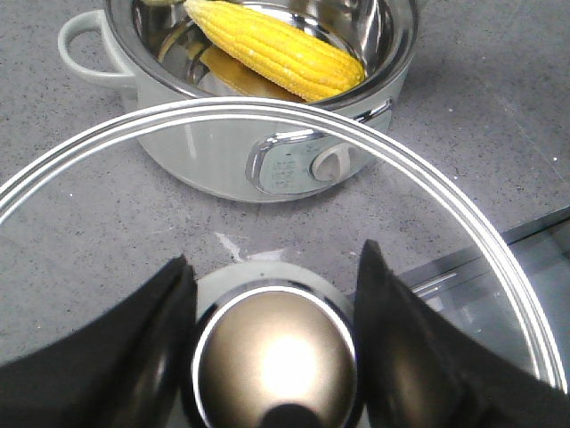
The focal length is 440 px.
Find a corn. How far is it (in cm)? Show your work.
Pixel: (304, 64)
Edge pixels: (258, 72), (282, 22)
Span in pixels = sqrt((282 - 258)**2 + (72 - 22)**2) = 55 px
True span ~ 4.7 cm
Depth = focal length * true span / span in pixels = 440 * 4.7 / 55 = 37.6 cm
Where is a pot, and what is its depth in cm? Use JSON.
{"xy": [280, 162], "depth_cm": 30.9}
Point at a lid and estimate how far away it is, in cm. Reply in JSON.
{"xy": [93, 216], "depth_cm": 37.6}
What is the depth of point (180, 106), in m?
0.171
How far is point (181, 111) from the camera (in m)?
0.172
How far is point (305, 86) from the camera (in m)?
0.372
